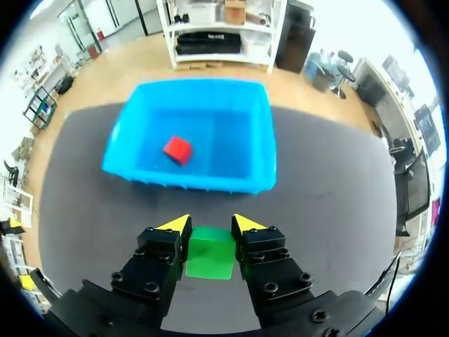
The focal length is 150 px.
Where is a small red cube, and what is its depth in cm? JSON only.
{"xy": [178, 149], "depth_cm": 21.4}
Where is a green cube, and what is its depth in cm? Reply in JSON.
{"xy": [211, 256], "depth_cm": 9.3}
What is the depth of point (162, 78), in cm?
139.0
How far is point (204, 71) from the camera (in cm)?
139.0
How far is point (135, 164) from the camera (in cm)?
23.8
